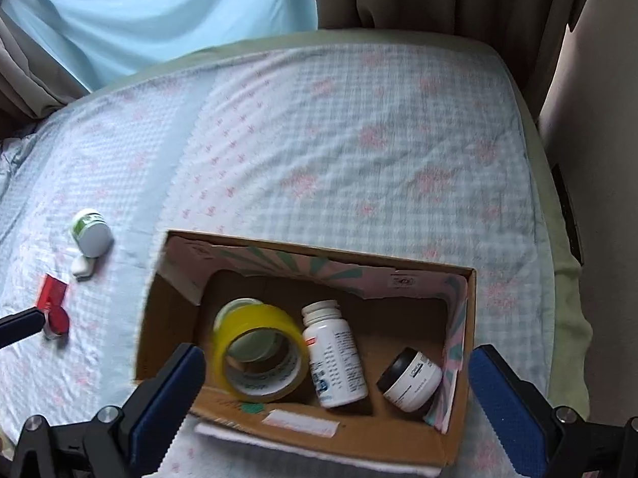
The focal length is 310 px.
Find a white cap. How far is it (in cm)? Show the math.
Pixel: (321, 313)
Edges: (303, 316), (338, 307)
Size in the image = √((338 - 303)² + (316 - 307)²) = 36 px
Actual size ≈ 3.8 cm
Depth = focal length × actual size / size in the image = 310 × 3.8 / 36 = 32.7 cm
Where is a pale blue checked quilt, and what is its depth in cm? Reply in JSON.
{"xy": [334, 141], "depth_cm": 42.9}
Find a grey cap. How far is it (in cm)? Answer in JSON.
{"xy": [92, 231], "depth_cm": 39.8}
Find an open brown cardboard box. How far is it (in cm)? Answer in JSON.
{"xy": [313, 440], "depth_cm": 22.2}
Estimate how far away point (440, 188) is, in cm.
38.0
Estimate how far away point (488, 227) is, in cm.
35.0
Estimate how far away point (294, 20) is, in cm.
71.5
